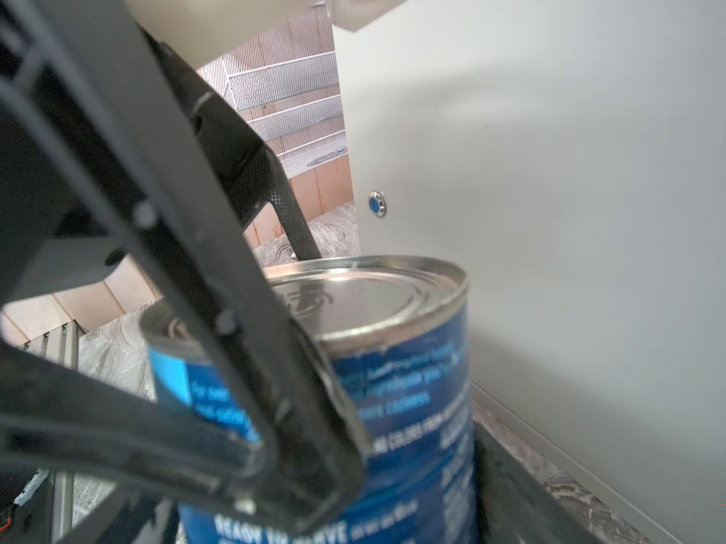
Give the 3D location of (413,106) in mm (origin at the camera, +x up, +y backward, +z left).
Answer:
(121, -242, -37)

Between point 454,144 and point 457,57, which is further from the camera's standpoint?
point 454,144

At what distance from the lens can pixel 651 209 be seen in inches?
6.52

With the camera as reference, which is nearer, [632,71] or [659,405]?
[632,71]

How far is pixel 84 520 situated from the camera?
0.178 ft

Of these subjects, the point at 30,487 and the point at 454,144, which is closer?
the point at 454,144

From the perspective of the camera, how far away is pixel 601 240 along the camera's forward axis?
0.615 feet

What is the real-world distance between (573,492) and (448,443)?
0.285m

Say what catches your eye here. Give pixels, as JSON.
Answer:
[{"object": "blue label", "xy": [404, 376]}]

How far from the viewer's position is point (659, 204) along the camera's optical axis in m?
0.163

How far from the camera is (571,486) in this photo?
10.82 inches

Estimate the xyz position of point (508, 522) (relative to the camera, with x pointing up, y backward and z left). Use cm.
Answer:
(-5.5, -7.9, -3.4)

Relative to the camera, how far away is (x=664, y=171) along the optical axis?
0.157m

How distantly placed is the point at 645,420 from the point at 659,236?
114 millimetres

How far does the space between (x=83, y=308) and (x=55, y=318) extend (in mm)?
46

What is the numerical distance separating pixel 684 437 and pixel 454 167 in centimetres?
20.0

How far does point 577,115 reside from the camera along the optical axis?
17.0 centimetres

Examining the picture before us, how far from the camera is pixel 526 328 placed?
9.88 inches
